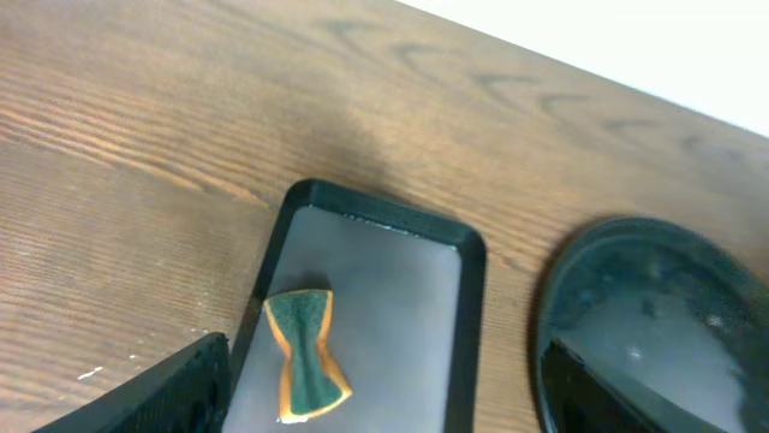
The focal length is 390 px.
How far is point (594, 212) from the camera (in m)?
0.463
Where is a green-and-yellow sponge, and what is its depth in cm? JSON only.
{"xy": [314, 384], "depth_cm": 28.1}
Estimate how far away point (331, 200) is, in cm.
35.7
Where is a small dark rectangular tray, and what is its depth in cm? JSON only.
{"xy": [358, 245], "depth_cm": 36.4}
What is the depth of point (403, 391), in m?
0.323
